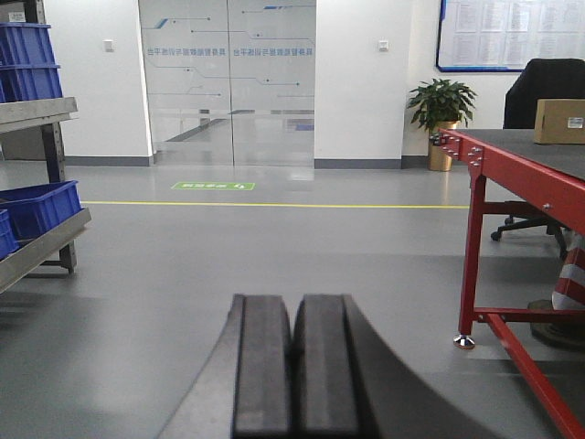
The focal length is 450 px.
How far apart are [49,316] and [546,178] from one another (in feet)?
6.25

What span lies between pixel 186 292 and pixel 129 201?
1.74 m

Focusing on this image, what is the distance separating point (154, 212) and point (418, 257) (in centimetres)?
190.7

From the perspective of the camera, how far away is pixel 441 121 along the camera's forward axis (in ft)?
14.84

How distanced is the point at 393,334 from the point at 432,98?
3.22 meters

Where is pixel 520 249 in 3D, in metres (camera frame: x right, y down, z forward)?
(1.303, 0.257, 2.638)

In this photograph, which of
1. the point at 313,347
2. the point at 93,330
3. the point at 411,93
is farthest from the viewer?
the point at 411,93

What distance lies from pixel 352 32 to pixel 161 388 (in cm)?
388.8

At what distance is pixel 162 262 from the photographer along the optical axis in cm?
244.6

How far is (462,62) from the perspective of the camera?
468.5cm

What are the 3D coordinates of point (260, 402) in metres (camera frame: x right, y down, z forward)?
(-0.006, 0.034, 0.079)

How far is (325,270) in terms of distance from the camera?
234.8cm

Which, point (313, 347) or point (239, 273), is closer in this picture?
point (313, 347)

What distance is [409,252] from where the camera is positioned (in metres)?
2.58

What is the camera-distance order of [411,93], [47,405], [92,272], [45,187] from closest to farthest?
[47,405] < [45,187] < [92,272] < [411,93]

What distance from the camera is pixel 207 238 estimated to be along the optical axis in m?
2.79

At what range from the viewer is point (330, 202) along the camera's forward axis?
356.0cm

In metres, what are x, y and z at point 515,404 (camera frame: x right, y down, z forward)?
(0.680, 0.622, 1.412)

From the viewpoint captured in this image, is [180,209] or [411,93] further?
[411,93]

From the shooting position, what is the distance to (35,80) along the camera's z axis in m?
1.81

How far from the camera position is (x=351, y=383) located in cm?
8.4

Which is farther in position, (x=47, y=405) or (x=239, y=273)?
(x=239, y=273)

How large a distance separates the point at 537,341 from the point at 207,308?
52.12 inches
